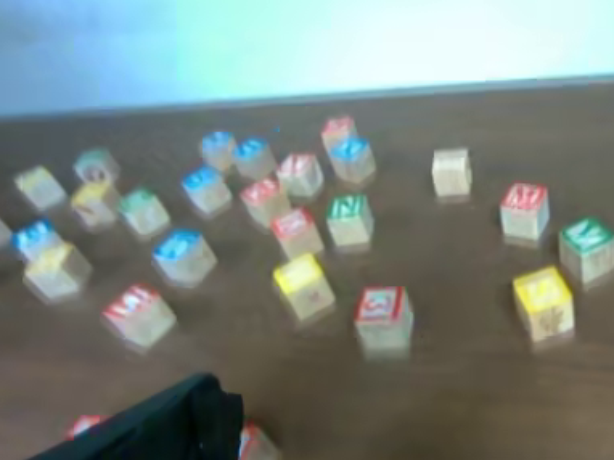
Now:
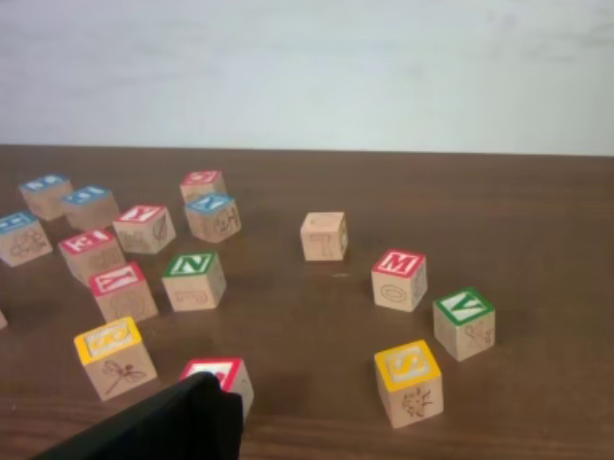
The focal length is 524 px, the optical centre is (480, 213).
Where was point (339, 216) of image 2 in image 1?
[464, 152]
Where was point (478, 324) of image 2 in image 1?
[601, 251]
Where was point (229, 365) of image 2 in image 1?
[394, 292]
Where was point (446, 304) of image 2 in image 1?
[570, 234]
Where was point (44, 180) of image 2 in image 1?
[213, 137]
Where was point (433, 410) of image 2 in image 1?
[565, 326]
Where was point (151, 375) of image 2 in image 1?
[331, 299]
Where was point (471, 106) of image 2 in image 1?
[577, 30]
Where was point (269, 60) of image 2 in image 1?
[381, 5]
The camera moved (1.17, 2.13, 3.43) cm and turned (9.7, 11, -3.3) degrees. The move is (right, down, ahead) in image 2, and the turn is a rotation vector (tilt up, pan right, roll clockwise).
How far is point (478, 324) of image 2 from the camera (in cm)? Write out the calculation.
Match in image 1: (601, 251)
Lens distortion: small
With the camera's turn undone = (601, 251) rotated by (-9.7, -11, 3.3) degrees = (495, 344)
Parallax in y = 344 - 324 = 20 px
Pixels from centre = 344 - 213 = 131 px
Depth = (focal length * move down - pixels from centre * move ahead) / parallax = (524 * 2.13 - 131 * 3.43) / 20 = (1116.12 - 449.33) / 20 = 666.79 / 20 = 33.3 cm
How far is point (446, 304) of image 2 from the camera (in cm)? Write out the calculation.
Match in image 1: (570, 234)
Lens distortion: small
With the camera's turn undone = (570, 234) rotated by (-9.7, -11, 3.3) degrees = (465, 326)
Parallax in y = 326 - 304 = 22 px
Pixels from centre = 326 - 213 = 113 px
Depth = (focal length * move down - pixels from centre * move ahead) / parallax = (524 * 2.13 - 113 * 3.43) / 22 = (1116.12 - 387.59) / 22 = 728.53 / 22 = 33.1 cm
